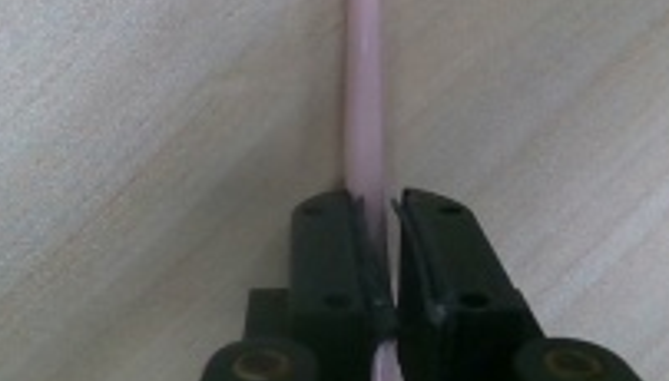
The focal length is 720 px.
(1) Say how far the point at x=634, y=286 is from the pink toothbrush @ x=362, y=57.
Solution: 0.063 m
(2) what depth is the point at x=637, y=187 at
Solution: 0.123 m
(3) distance camera the point at x=634, y=286
Solution: 0.126 m
(4) Estimate how far the point at x=564, y=372 lies from the point at x=637, y=187 in the physical scene.
Solution: 0.064 m
(5) Compute the norm of the vector from the point at x=187, y=299 to the point at x=74, y=180.
Solution: 0.025 m
(6) Guess how far the pink toothbrush @ x=362, y=57 is from the lens.
Solution: 0.110 m
(7) Report the depth value at the point at x=564, y=372.
Solution: 0.069 m
(8) Compute the depth of the point at x=352, y=54 in camera coordinates.
Solution: 0.110 m
